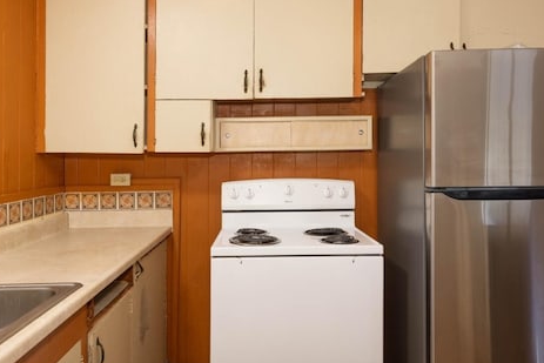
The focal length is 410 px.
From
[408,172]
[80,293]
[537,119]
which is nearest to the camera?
[80,293]

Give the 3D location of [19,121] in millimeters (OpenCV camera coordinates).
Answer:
(-1162, -277, 1926)

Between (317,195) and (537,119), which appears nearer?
(537,119)

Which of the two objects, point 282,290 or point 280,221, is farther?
point 280,221

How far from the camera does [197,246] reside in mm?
2407

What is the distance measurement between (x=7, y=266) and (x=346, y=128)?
1688mm

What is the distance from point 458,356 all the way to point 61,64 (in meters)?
2.20

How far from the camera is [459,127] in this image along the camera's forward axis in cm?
151

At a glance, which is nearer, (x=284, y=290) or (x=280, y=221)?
(x=284, y=290)

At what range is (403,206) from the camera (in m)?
1.87

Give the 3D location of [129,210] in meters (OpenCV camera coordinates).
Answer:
(-0.82, 0.17, 2.40)

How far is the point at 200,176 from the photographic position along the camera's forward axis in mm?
2403

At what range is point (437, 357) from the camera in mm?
1560

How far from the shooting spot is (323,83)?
2037mm

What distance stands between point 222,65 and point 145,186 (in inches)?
33.1

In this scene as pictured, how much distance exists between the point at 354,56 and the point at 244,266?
1154mm

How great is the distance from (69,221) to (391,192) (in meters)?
1.80

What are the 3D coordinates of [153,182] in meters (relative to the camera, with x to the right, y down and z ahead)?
(-0.68, 0.01, 2.39)

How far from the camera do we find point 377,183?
92.3 inches

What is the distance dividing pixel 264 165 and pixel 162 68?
2.50ft

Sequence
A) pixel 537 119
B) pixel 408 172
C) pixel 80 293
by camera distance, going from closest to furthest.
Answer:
pixel 80 293 → pixel 537 119 → pixel 408 172

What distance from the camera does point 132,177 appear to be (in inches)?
94.6

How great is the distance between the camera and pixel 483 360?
1546 millimetres
